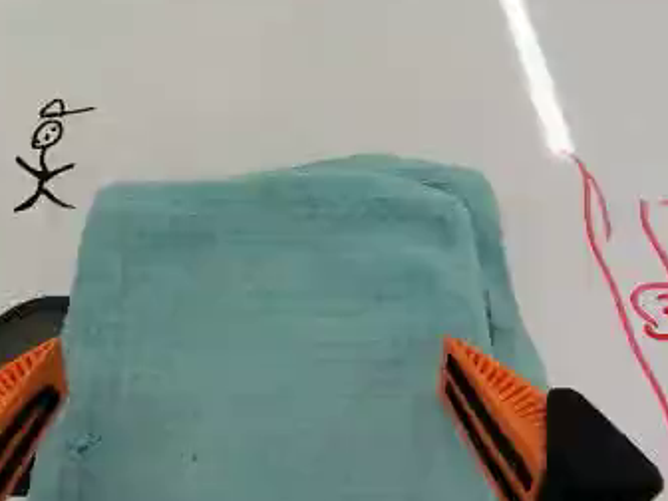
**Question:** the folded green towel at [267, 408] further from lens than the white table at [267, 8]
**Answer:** No

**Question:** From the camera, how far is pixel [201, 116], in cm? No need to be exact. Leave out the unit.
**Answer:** 25

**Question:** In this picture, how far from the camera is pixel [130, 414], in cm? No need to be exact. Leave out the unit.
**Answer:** 17

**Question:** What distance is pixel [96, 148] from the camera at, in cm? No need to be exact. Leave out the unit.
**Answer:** 24

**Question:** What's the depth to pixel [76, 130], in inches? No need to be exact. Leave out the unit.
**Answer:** 10

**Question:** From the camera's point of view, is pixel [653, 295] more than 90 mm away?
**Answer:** Yes

